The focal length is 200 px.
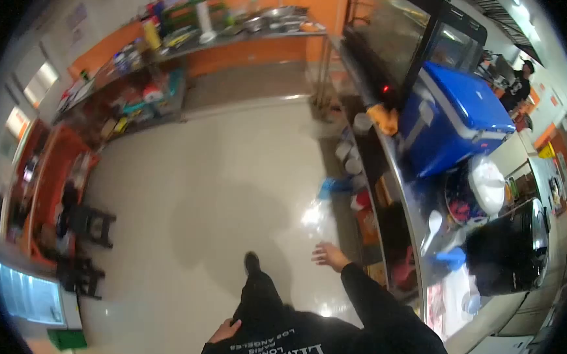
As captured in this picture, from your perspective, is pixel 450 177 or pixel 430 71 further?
pixel 450 177

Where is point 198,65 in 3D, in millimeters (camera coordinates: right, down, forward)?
(-831, -1089, 1602)

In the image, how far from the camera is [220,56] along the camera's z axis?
1643 mm

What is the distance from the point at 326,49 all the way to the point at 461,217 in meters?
1.494

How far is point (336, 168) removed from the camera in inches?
62.50

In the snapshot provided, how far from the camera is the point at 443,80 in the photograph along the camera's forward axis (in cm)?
44.9

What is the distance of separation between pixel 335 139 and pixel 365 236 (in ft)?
2.754

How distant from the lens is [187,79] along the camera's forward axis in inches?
65.88

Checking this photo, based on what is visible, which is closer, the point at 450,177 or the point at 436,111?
the point at 436,111

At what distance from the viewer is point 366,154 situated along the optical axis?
113.4 centimetres

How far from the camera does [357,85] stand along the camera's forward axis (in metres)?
1.011

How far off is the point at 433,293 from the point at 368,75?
1115 mm

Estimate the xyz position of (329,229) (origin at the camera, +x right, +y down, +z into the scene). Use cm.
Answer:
(37.8, 43.1, 157.1)

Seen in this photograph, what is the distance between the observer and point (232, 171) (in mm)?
1935

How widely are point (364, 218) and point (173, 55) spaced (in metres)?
2.117

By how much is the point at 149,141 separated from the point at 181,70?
842 mm

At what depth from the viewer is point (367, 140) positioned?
113.8 cm

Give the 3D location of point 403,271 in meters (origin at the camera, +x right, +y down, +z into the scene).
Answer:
(0.630, 0.502, 0.828)

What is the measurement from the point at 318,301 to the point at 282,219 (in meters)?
0.790

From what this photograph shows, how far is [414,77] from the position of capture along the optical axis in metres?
0.595
